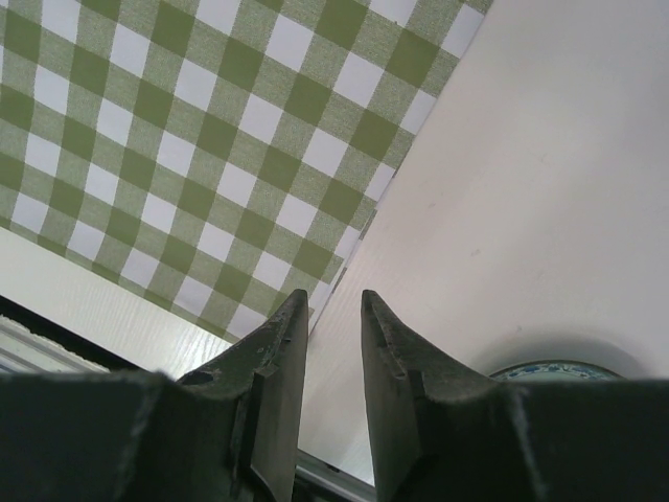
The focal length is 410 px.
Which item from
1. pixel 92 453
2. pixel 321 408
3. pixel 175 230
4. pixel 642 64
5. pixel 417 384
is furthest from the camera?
pixel 321 408

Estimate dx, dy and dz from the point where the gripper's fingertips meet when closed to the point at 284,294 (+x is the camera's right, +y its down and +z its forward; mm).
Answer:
(-40, 17, 170)

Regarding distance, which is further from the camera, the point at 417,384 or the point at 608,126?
the point at 608,126

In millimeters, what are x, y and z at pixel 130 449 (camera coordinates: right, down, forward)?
(-15, 15, 30)

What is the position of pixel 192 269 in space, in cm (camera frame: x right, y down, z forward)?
(-11.5, 1.4, 32.3)

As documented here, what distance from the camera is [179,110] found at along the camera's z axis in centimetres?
27.5

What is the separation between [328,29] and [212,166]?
0.391 feet

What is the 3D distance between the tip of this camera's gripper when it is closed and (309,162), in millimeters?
150

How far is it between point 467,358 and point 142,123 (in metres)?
0.30

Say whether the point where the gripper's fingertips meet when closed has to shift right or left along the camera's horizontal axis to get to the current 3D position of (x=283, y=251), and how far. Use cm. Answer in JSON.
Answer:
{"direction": "left", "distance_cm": 3.9}

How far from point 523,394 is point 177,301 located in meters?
0.34

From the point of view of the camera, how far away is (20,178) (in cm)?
31.3

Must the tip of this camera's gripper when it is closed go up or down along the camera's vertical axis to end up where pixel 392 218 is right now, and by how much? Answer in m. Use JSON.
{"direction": "up", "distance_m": 0.040}

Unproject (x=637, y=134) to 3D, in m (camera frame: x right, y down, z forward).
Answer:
(0.179, -0.070, 0.241)

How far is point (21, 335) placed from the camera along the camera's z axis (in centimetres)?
38.2

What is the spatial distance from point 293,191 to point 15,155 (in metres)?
0.22

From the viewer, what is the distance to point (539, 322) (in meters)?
0.30

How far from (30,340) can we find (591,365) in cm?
48.6

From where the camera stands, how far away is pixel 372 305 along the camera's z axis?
12.4cm

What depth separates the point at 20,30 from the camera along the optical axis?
0.886ft

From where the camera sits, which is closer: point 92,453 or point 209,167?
point 92,453

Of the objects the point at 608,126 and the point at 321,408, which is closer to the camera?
the point at 608,126

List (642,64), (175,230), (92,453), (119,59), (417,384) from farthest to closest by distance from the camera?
1. (175,230)
2. (119,59)
3. (642,64)
4. (417,384)
5. (92,453)

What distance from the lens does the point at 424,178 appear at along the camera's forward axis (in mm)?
270

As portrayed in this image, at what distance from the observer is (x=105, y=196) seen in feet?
1.01

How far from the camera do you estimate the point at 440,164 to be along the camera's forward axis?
0.27m

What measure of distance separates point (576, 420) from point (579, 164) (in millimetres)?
266
